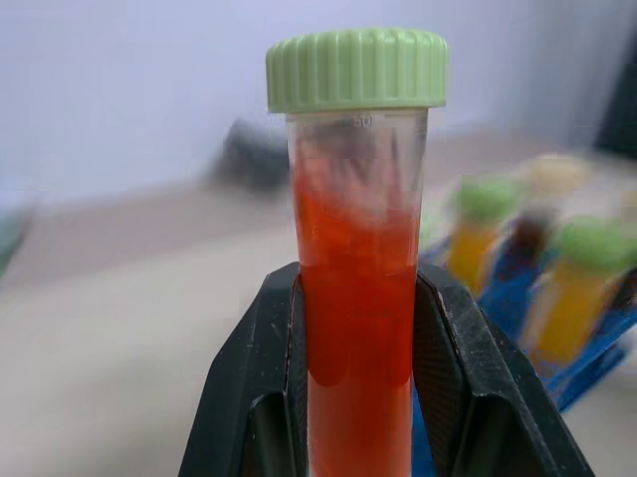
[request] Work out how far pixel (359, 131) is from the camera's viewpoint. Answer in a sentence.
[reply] The range from the camera to pixel (359, 131) is 6.7 centimetres.
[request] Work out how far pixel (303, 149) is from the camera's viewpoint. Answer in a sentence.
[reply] The range from the camera to pixel (303, 149) is 7.3 centimetres.
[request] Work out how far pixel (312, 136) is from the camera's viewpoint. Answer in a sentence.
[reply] The range from the camera to pixel (312, 136) is 7.0 centimetres.
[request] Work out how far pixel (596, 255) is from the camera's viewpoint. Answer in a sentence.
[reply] The range from the camera to pixel (596, 255) is 17.3 centimetres.
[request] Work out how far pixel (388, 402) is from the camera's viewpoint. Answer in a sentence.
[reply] The range from the camera to pixel (388, 402) is 8.6 centimetres.
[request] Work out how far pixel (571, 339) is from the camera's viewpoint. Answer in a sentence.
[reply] The range from the camera to pixel (571, 339) is 19.7 centimetres.
